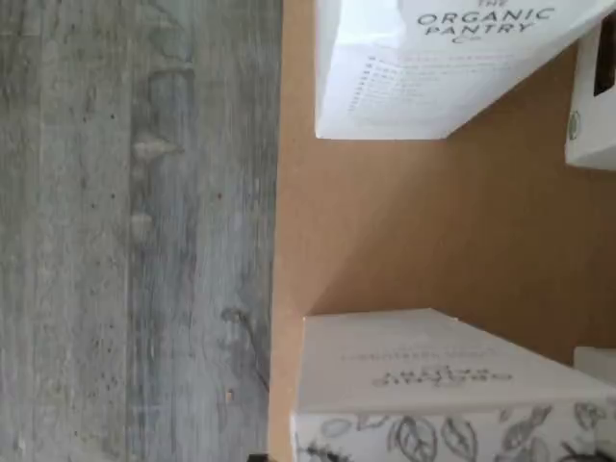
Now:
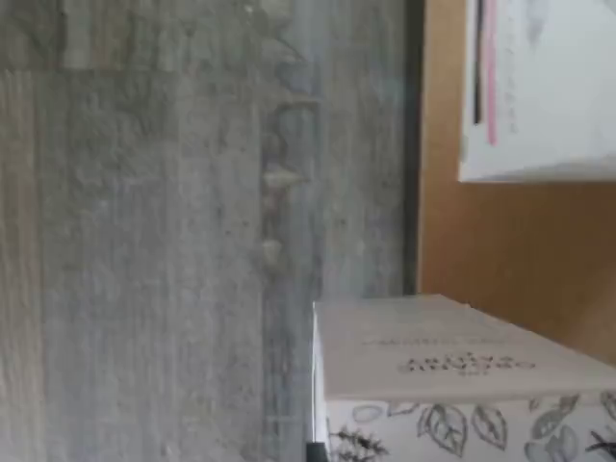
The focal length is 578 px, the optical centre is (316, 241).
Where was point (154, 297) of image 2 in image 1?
[10, 274]
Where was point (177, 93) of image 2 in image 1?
[43, 58]
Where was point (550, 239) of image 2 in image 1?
[412, 198]
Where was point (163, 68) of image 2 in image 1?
[29, 32]
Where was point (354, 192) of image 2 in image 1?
[231, 163]
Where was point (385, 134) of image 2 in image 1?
[264, 104]
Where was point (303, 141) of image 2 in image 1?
[177, 110]
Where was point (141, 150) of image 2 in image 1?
[2, 116]
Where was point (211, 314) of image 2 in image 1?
[72, 293]
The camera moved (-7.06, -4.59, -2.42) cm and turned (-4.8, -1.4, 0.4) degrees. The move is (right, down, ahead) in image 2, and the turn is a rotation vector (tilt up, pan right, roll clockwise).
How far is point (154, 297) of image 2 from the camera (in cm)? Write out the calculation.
In image 1: (10, 274)
Lens distortion: small
Without the rotation = (10, 274) rotated by (4.8, 1.4, -0.4) degrees = (28, 227)
Shift in x = 28 - 154 = -126 px
Pixels from centre = 28 - 316 = -288 px
Depth = (focal length · move right - pixels from centre · move ahead) / shift = (578 · (-7.06) - (-288) · (-2.42)) / (-126) = (-4080.68 - 696.96) / (-126) = -4777.64 / (-126) = 37.9 cm
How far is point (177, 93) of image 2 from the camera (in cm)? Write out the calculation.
In image 1: (43, 58)
Lens distortion: small
Without the rotation = (43, 58) rotated by (4.8, 1.4, -0.4) degrees = (51, 8)
Shift in x = 51 - 177 = -126 px
Pixels from centre = 51 - 316 = -265 px
Depth = (focal length · move right - pixels from centre · move ahead) / shift = (578 · (-7.06) - (-265) · (-2.42)) / (-126) = (-4080.68 - 641.3) / (-126) = -4721.98 / (-126) = 37.5 cm
